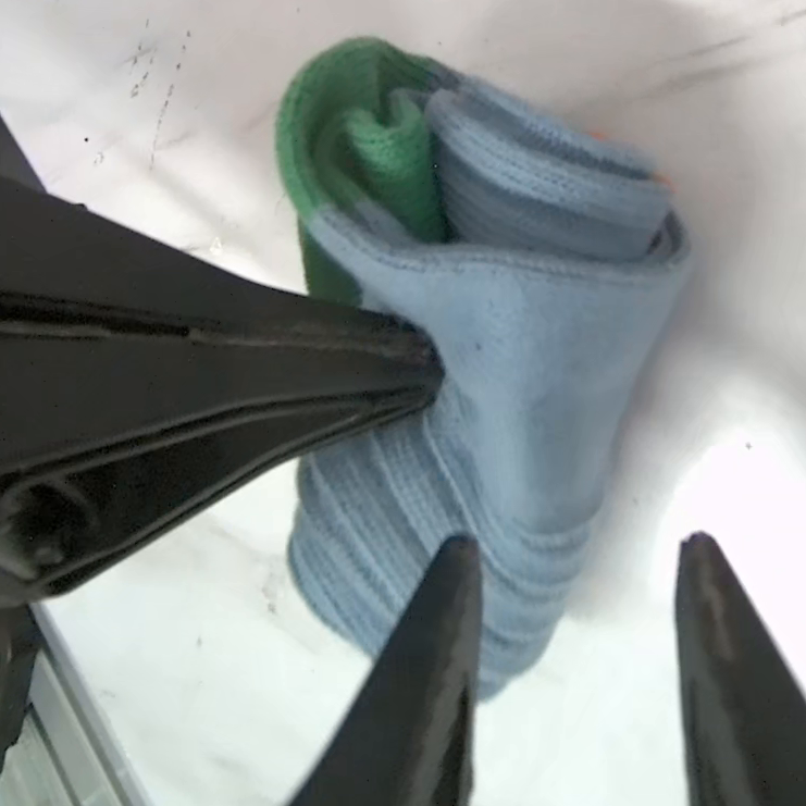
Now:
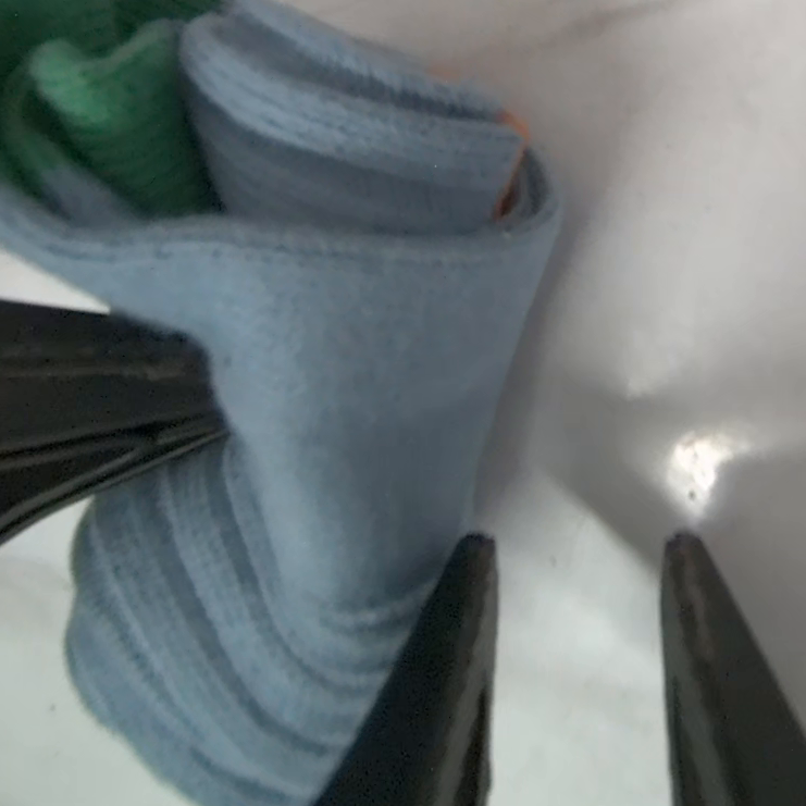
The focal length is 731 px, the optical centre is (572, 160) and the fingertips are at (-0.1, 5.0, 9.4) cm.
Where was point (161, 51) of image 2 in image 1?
[422, 119]
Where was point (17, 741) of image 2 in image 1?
[165, 672]
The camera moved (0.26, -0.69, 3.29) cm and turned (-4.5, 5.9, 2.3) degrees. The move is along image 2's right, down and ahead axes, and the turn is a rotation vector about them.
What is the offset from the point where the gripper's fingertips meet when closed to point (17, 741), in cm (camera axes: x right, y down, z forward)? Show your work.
Same point in image 1: (165, 672)
Lens distortion: small
With the camera's turn undone = (165, 672) rotated by (4.5, -5.9, -2.3) degrees = (106, 636)
Parallax in y = 636 - 741 = -105 px
Pixels from centre = 636 - 160 = 476 px
Depth = (focal length × move down - pixels from centre × move ahead) / parallax = (731 × (-0.69) - 476 × 3.29) / (-105) = (-504.39 - 1566.04) / (-105) = -2070.43 / (-105) = 19.7 cm
Right of the camera ≈ -15.0 cm
Down from the camera ≈ 14.7 cm
From the fingertips = (right, down, depth) - fingertips = (-15.0, 14.7, 19.7) - (-0.1, 5.0, 9.4) = (-14.9, 9.7, 10.3) cm
Between the fingers? no
